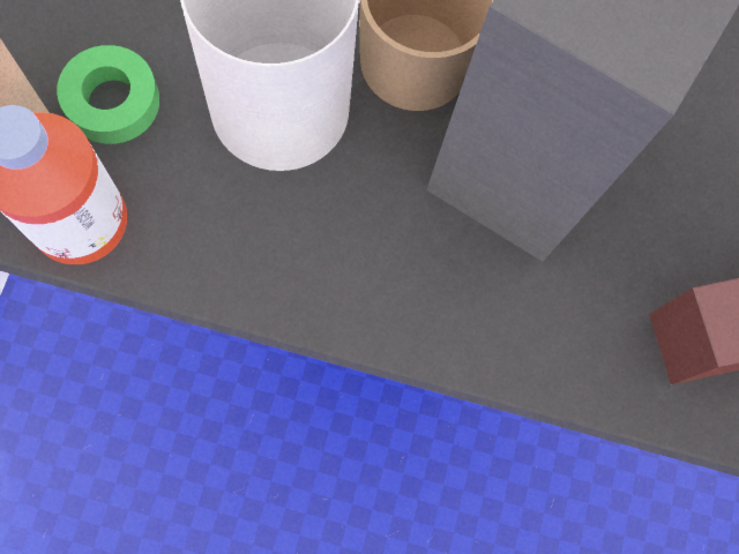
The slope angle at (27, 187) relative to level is 55 deg.
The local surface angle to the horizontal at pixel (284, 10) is 90 deg.
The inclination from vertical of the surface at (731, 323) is 90 deg.
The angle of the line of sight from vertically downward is 16 deg.
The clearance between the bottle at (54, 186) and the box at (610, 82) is 200 mm.
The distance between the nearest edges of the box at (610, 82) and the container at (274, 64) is 69 mm.
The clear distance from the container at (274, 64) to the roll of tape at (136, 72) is 35 mm.
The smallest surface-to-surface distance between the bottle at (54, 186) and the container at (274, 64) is 76 mm.
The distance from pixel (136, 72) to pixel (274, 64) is 167 mm.
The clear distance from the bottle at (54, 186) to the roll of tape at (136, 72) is 24 mm.
